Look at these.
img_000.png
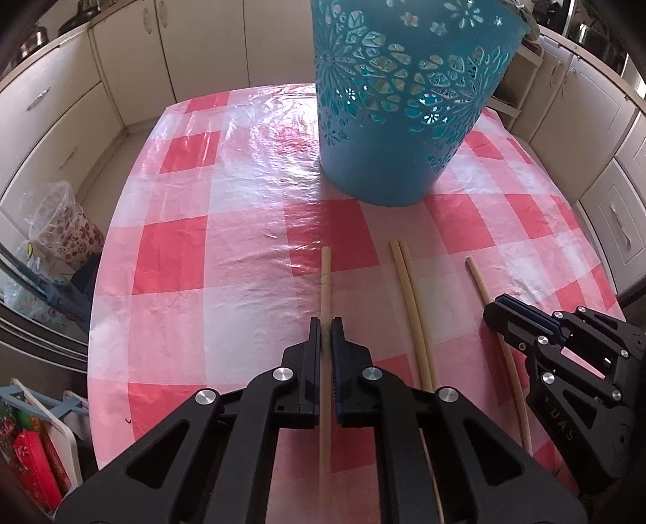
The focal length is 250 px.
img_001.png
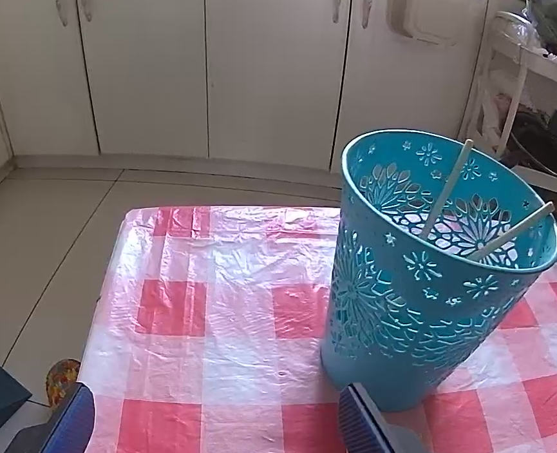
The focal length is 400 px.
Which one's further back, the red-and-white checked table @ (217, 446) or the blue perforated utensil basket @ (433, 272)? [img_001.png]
red-and-white checked table
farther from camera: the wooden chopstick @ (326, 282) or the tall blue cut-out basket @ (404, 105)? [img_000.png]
wooden chopstick
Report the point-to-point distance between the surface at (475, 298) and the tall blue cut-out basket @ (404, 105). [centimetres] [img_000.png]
13
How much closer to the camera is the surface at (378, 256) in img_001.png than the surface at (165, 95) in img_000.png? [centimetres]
59
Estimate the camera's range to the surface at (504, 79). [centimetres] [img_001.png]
81
